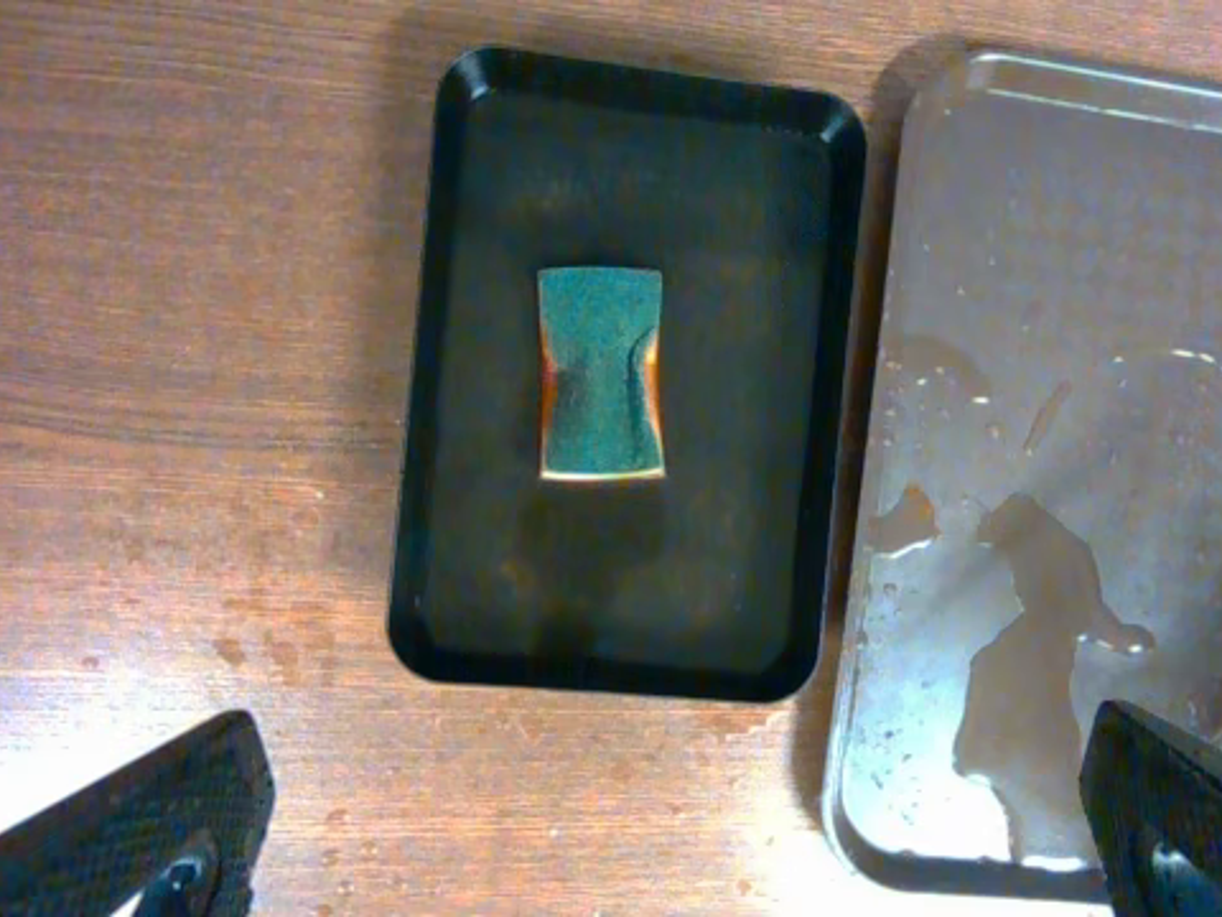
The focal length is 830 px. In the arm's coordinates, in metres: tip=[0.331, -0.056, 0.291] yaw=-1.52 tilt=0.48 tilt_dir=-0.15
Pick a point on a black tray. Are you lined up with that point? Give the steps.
Black tray: pixel (604, 587)
Where the gripper would land: (617, 536)
Offset right in the image ≈ -0.006 m
Offset up in the image ≈ -0.024 m
Image right, in the arm's axes = (cos(yaw), sin(yaw)) = (cos(-1.52), sin(-1.52)) = (0.051, -0.999)
Image up, in the arm's axes = (-sin(yaw), cos(yaw)) = (0.999, 0.051)
Move = offset right * image right + offset up * image up = -0.006 * (0.051, -0.999) + (-0.024) * (0.999, 0.051) = (-0.024, 0.005) m
Goal = tip + move = (0.331, -0.056) + (-0.024, 0.005) = (0.307, -0.051) m
Distance to move = sqrt((-0.024)^2 + 0.005^2) = 0.025 m
Lined up (within 0.02 m)? 0.025 >= 0.02, so no
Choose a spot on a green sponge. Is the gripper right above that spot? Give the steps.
Green sponge: pixel (596, 301)
Where the gripper would land: (617, 536)
Offset right in the image ≈ -0.011 m
Offset up in the image ≈ 0.107 m
Image right, in the arm's axes = (cos(yaw), sin(yaw)) = (cos(-1.52), sin(-1.52)) = (0.051, -0.999)
Image up, in the arm's axes = (-sin(yaw), cos(yaw)) = (0.999, 0.051)
Move = offset right * image right + offset up * image up = -0.011 * (0.051, -0.999) + 0.107 * (0.999, 0.051) = (0.106, 0.016) m
Goal = tip + move = (0.331, -0.056) + (0.106, 0.016) = (0.437, -0.040) m
Distance to move = sqrt(0.106^2 + 0.016^2) = 0.107 m
Lined up (within 0.02 m)? 0.107 >= 0.02, so no
